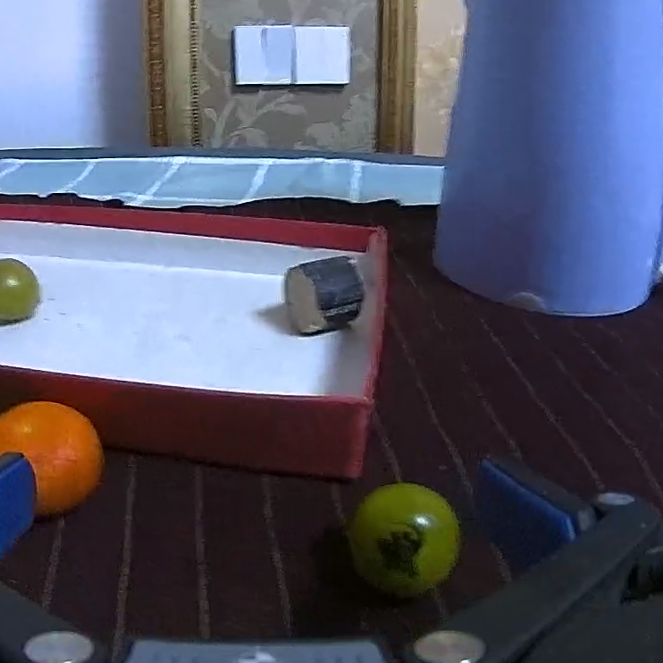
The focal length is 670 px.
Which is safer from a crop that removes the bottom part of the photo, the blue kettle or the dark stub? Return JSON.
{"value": "the blue kettle"}
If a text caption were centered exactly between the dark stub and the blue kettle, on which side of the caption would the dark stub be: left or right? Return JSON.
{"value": "left"}
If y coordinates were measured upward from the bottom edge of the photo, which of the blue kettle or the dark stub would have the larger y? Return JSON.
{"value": "the blue kettle"}
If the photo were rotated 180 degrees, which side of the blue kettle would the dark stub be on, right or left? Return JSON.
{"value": "right"}
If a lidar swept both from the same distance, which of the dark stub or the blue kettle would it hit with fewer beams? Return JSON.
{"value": "the dark stub"}
